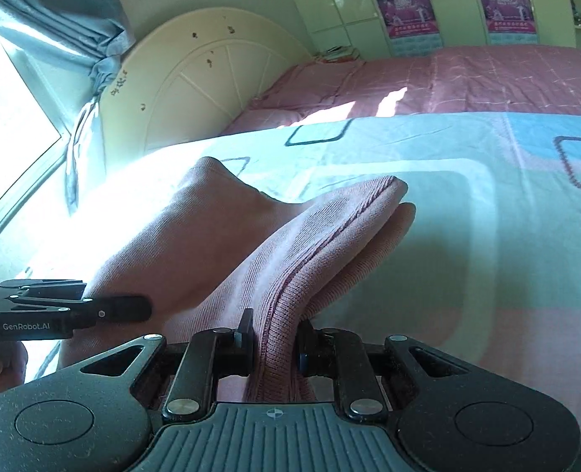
Operator: Tell me the distance from the viewpoint to the point at [456, 70].
1. 42.7 inches
2. 30.4 inches
3. 21.6 inches
Robot: 1
Operator: What margin of depth does the point at [517, 267] have over the point at [292, 279]?
1. 1.9 inches
2. 3.4 inches
Robot: 2
Operator: Of the two, the point at [79, 325] and the point at [170, 136], which one is farther back?
1. the point at [79, 325]
2. the point at [170, 136]
Robot: 2
